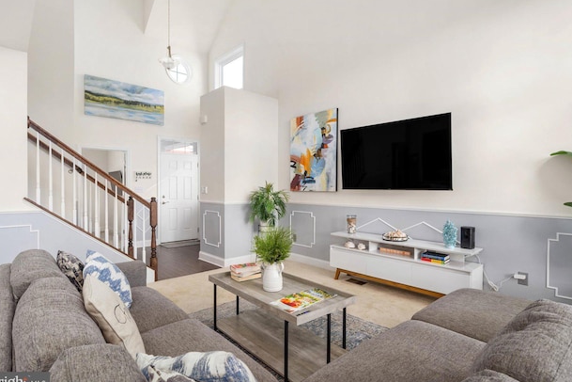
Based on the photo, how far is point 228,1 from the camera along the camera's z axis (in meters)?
6.08

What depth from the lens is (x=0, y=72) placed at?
284 centimetres

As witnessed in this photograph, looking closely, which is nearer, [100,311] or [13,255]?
[100,311]

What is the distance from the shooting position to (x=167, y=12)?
6.02 meters

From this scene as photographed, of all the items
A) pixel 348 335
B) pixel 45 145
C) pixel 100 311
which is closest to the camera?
pixel 100 311

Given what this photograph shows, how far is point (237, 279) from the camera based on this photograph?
7.86 ft

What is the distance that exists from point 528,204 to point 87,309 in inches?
134

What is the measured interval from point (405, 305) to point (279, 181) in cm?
283

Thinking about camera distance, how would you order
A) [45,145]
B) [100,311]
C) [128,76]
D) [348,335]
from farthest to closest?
1. [128,76]
2. [45,145]
3. [348,335]
4. [100,311]

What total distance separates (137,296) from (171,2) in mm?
5926

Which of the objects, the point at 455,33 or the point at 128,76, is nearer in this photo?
the point at 455,33

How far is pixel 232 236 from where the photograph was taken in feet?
15.6

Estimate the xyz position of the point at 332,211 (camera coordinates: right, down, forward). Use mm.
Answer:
(679, 293, 4422)

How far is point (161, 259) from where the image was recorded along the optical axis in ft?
16.5

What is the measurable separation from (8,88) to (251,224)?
330 centimetres

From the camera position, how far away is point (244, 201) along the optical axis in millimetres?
4889

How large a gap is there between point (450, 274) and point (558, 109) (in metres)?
1.72

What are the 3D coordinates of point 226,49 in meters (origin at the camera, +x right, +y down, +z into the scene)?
(-1.23, -2.92, 6.33)

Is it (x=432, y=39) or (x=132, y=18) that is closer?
(x=432, y=39)

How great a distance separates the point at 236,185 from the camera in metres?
4.78

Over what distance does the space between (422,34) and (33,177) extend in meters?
5.77

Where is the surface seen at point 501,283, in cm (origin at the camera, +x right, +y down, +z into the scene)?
(208, 90, 296)

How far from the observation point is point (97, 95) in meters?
5.60
